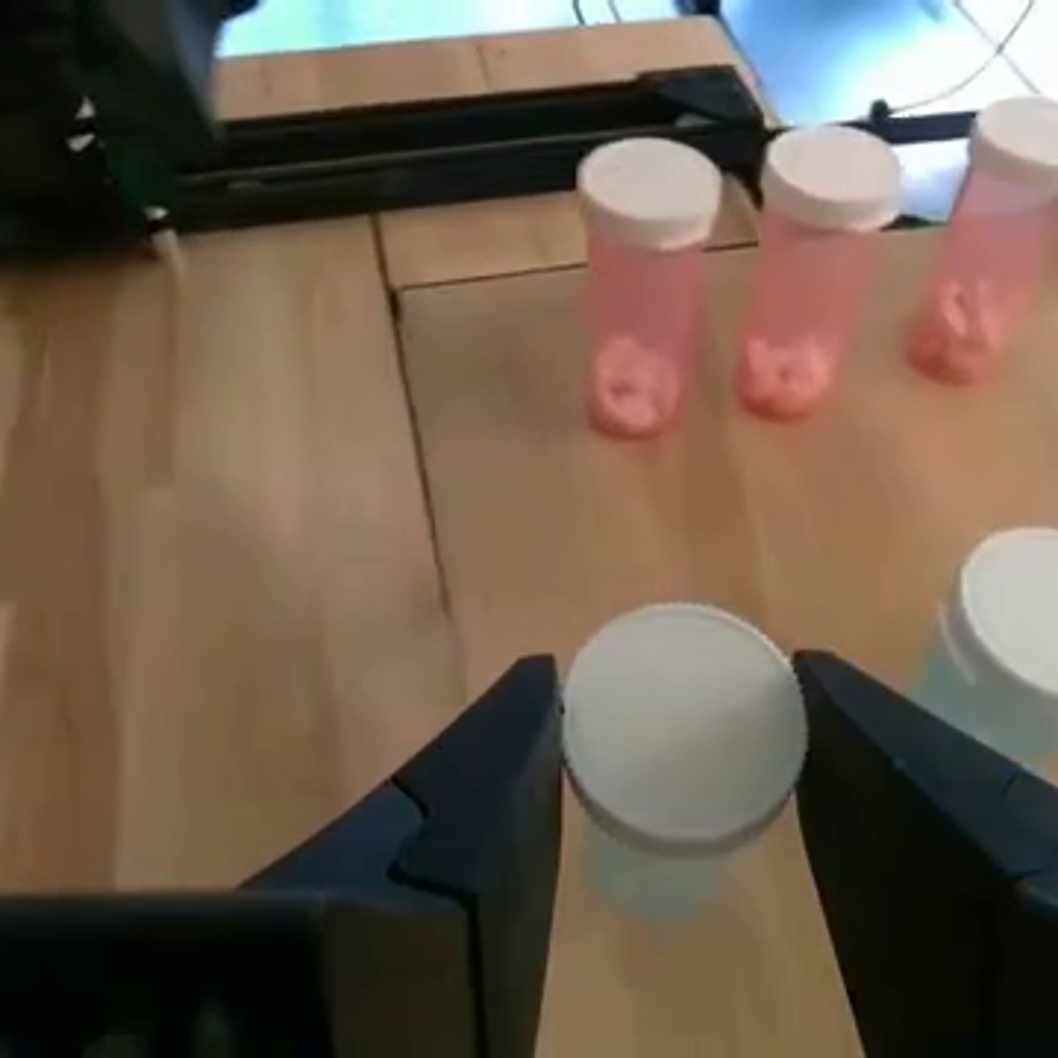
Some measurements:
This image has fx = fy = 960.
- How long is the pink bottle seen at 833,174 in reality?
Options: 12.6cm | 6.4cm
- 6.4cm
